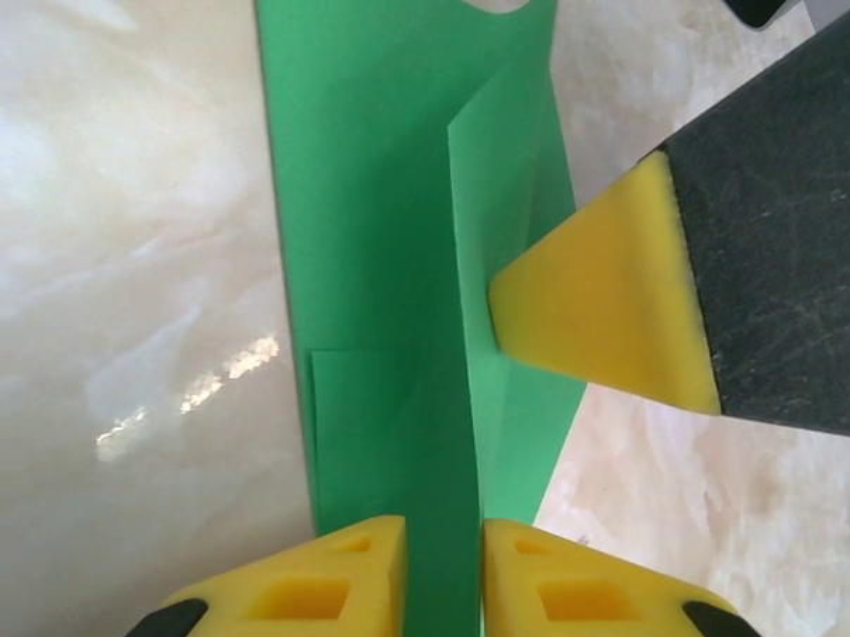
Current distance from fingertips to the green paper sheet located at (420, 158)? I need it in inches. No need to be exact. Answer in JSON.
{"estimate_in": 3}
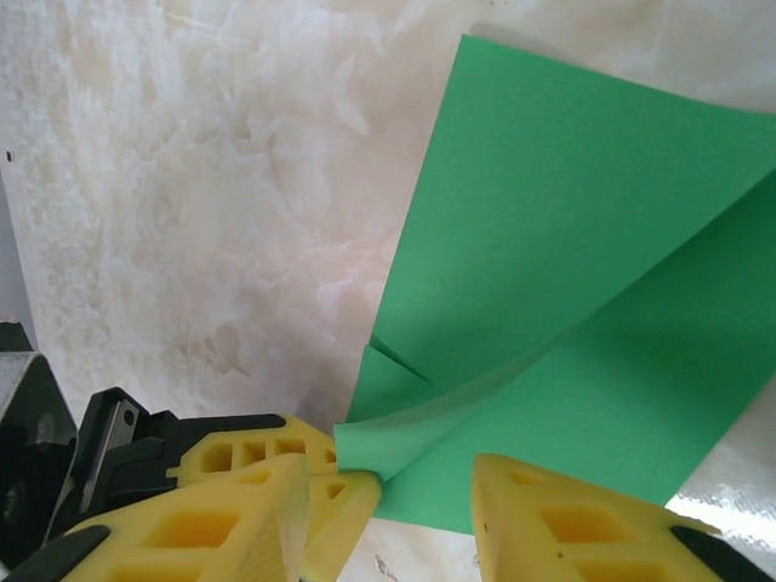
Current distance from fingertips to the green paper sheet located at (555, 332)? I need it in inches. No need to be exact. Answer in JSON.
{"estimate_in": 2}
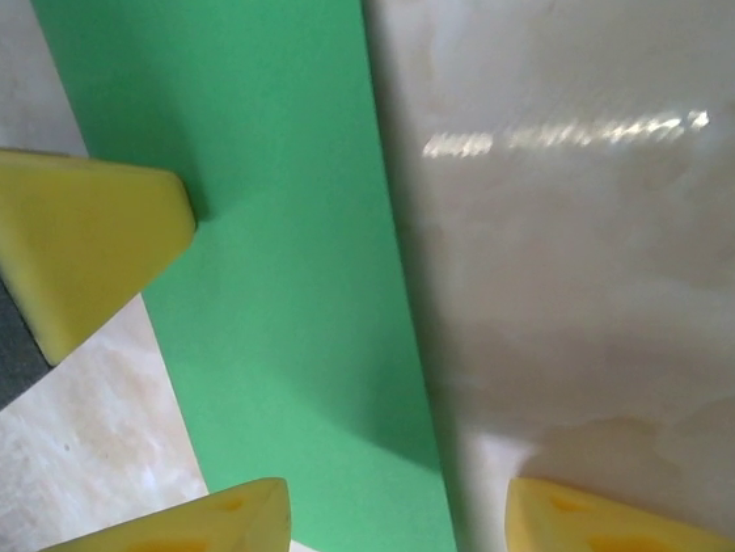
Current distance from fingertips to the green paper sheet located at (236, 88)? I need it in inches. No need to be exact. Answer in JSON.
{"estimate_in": 3}
